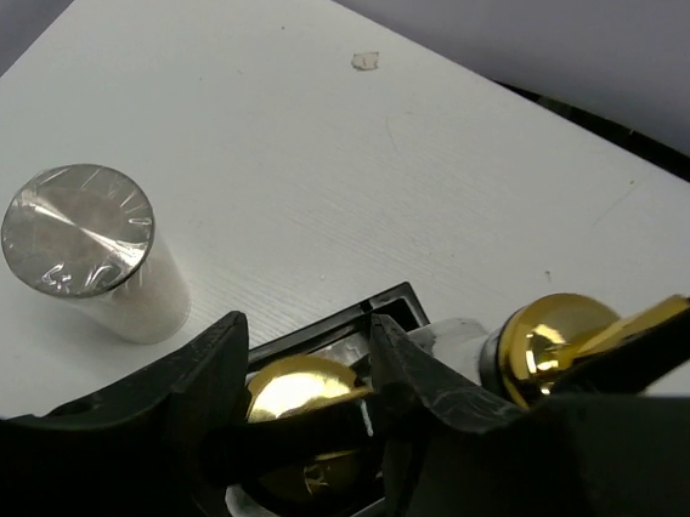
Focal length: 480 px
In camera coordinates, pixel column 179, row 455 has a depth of 0.083 metres.
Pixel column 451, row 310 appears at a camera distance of 0.403 metres.
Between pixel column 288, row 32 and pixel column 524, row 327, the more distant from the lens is pixel column 288, row 32.
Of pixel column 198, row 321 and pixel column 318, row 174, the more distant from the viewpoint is pixel column 318, row 174.
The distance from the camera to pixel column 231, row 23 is 0.461 metres.
